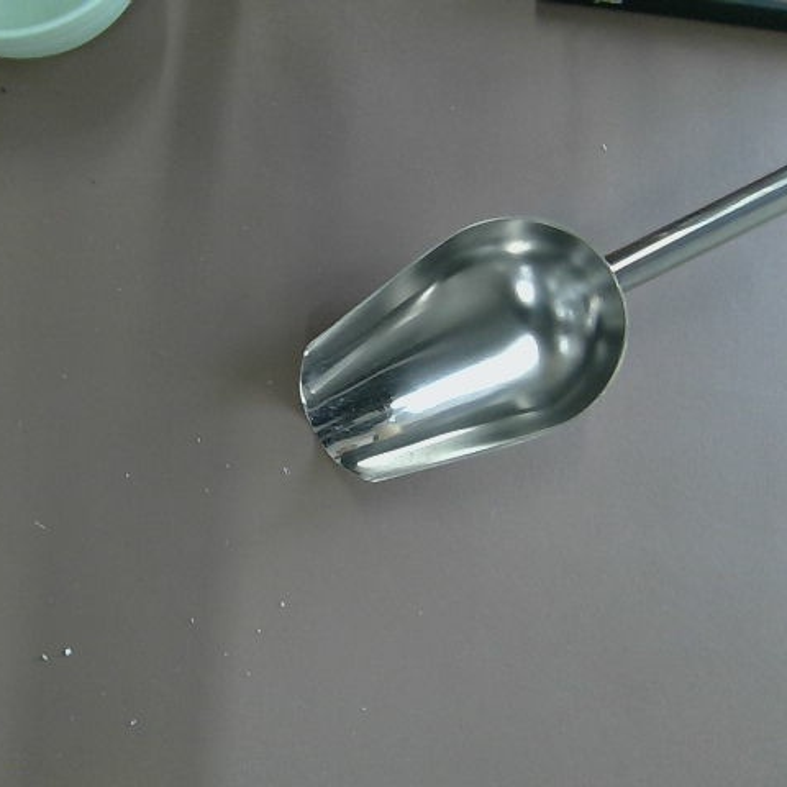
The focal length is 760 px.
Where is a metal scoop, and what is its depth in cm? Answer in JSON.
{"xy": [494, 336], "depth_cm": 34.2}
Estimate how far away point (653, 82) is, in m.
0.38
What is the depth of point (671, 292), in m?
0.37
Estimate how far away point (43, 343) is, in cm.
36.6
